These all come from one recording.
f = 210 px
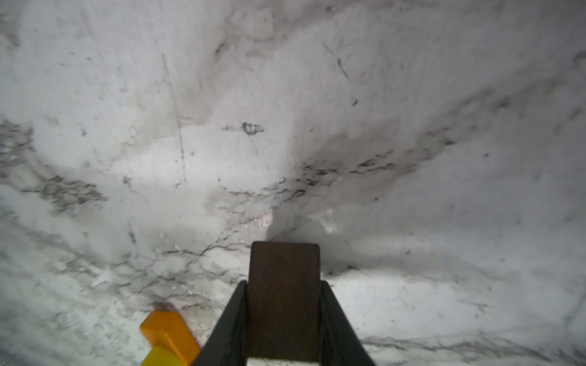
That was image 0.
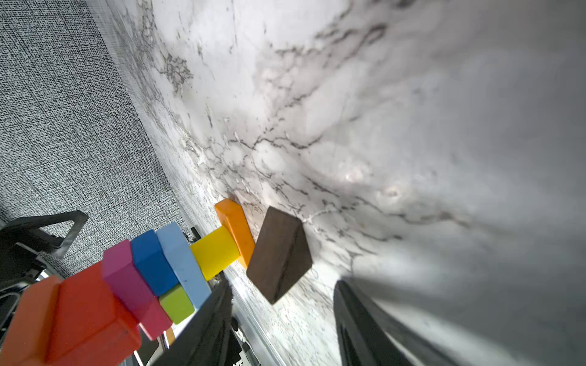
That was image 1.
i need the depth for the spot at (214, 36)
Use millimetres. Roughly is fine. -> 94 mm
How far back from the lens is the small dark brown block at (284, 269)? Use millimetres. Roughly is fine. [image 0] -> 83 mm
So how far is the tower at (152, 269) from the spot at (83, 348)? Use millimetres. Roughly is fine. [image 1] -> 41 mm
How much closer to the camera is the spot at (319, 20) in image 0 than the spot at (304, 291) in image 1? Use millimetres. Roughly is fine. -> 71 mm
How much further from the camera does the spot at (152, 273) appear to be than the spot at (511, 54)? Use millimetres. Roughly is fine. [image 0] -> 91 mm
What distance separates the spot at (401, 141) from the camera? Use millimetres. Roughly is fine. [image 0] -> 69 mm
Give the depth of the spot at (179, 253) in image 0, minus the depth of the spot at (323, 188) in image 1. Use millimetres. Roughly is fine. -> 50 mm
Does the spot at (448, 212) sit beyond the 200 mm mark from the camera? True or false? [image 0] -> False
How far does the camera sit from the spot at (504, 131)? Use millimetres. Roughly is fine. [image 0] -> 61 mm
